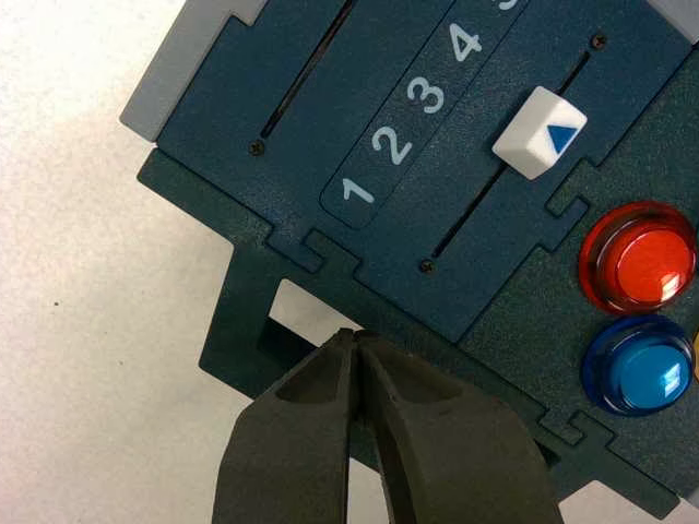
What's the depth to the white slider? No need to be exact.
11 cm.
